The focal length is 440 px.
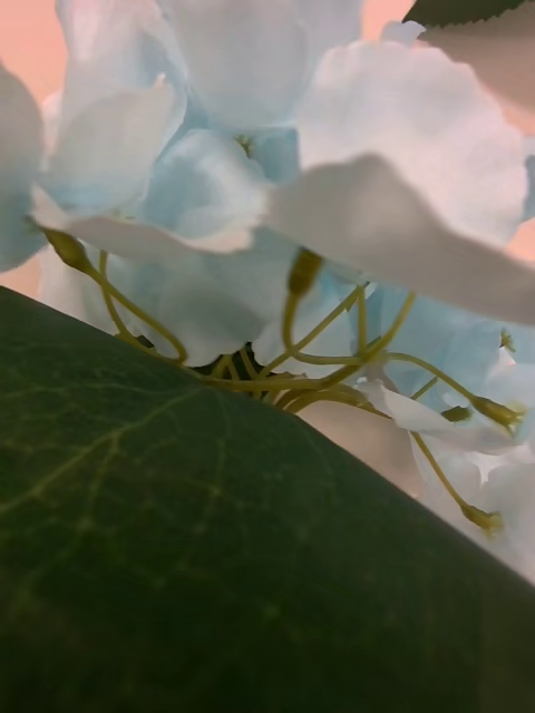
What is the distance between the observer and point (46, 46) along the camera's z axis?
0.19 meters

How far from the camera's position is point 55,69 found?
0.606ft

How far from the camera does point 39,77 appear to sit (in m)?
0.19

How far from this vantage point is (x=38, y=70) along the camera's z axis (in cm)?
18.6
